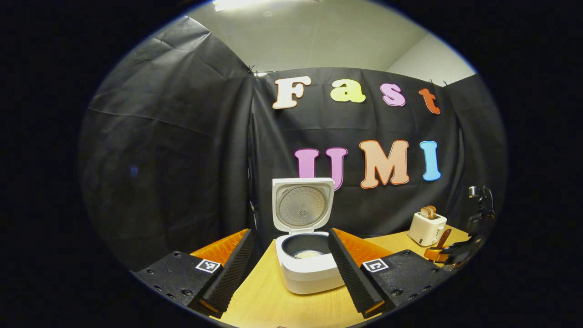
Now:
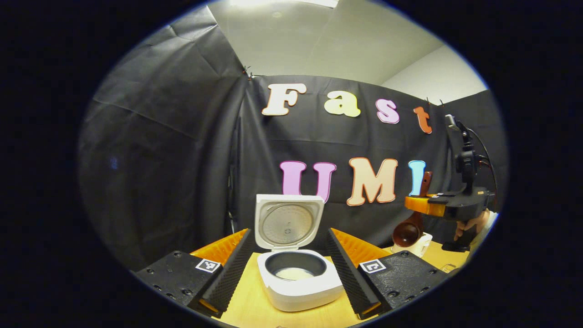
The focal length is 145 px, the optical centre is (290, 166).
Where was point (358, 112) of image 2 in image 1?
[363, 97]
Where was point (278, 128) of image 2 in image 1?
[289, 119]
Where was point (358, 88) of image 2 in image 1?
[361, 75]
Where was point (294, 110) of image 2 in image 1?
[303, 102]
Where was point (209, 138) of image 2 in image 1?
[225, 135]
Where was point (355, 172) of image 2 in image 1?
[366, 155]
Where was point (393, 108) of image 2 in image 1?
[398, 91]
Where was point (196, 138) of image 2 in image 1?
[213, 136]
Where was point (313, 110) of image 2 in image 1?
[320, 100]
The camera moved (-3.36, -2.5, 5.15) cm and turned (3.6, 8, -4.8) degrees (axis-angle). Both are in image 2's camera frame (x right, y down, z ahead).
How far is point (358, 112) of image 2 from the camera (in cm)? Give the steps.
Same point in image 1: (363, 97)
Lens distortion: too large to triangulate
Depth ≈ 83.0 cm
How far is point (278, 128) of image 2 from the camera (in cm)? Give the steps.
Same point in image 1: (289, 119)
Lens distortion: too large to triangulate
Depth ≈ 86.9 cm
